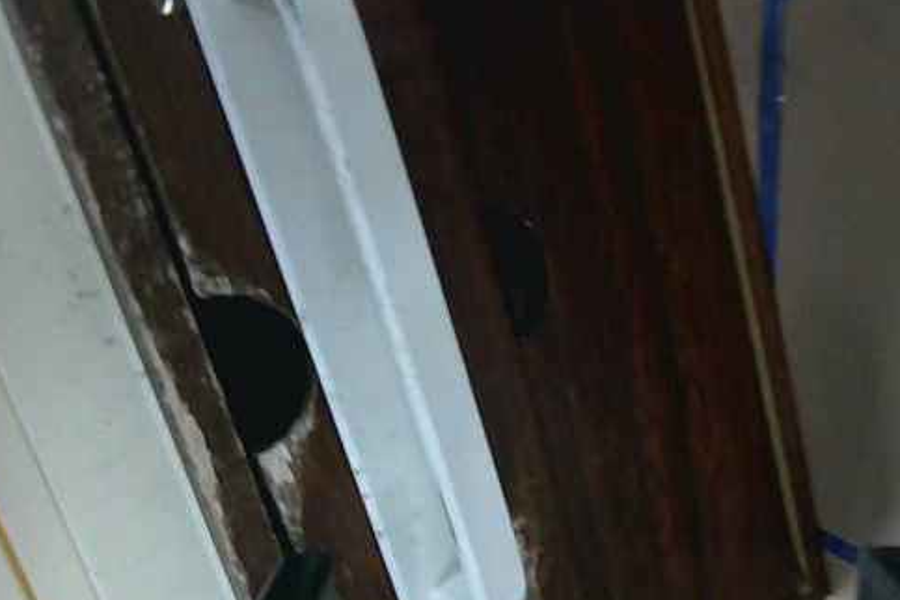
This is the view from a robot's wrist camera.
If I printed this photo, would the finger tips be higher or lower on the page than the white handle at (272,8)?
lower

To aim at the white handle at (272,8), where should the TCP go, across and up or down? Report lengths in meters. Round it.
left: 0.06 / up: 0.10

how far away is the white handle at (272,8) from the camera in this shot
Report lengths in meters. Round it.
0.18

